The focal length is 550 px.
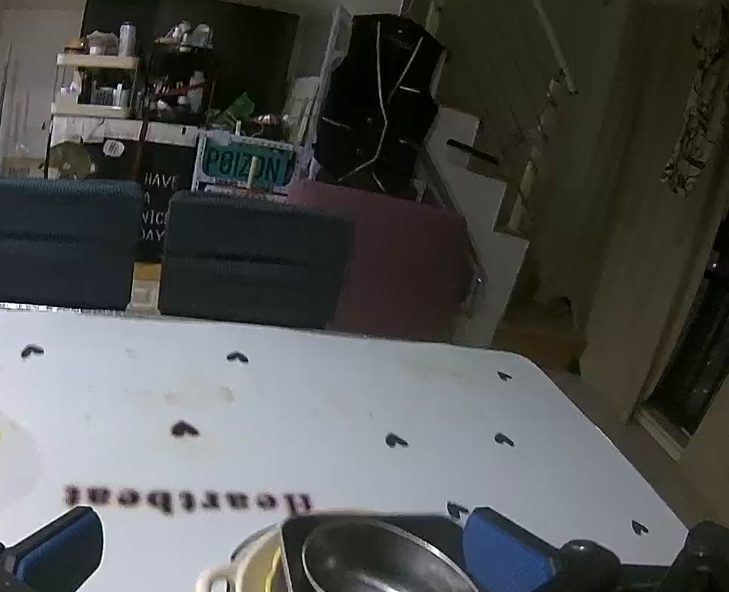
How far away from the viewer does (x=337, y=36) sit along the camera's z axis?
193.6 cm

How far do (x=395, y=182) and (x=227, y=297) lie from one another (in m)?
1.283

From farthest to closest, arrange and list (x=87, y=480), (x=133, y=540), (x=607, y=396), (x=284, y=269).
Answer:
(x=607, y=396) → (x=284, y=269) → (x=87, y=480) → (x=133, y=540)

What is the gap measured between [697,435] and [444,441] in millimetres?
2224

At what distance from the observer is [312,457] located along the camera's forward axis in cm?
52.6

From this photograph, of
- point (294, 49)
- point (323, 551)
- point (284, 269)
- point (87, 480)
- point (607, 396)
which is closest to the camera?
point (323, 551)

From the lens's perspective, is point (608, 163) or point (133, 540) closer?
point (133, 540)

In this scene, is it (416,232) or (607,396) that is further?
(607,396)

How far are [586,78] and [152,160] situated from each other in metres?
2.210

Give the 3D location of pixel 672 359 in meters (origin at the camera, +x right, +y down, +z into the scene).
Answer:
(1.619, 0.260, 2.530)

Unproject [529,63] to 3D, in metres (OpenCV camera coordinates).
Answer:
(0.760, -1.062, 2.242)

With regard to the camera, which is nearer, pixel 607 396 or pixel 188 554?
pixel 188 554

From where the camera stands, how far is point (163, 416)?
51.5 cm

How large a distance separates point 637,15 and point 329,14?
6.193ft

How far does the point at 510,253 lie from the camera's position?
2.580 meters

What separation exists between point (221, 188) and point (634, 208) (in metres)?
2.130

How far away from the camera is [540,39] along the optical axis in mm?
2218

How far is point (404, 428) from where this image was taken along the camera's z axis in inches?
24.50

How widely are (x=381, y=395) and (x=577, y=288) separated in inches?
108.17

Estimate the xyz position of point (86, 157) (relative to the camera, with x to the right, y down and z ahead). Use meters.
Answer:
(-1.065, -0.588, 1.920)

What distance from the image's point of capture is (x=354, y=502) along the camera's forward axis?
478mm

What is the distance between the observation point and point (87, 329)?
62.8 cm

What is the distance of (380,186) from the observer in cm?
218.9
